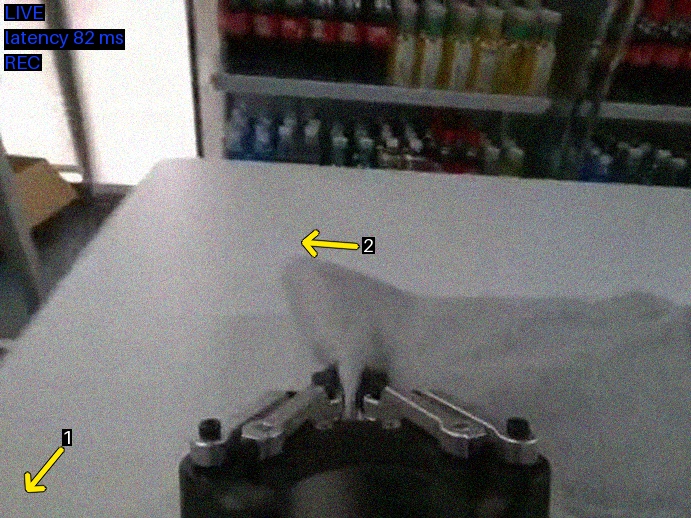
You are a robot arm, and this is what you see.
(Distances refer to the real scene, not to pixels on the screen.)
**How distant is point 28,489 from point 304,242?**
~0.247 m

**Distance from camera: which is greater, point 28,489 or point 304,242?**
point 304,242

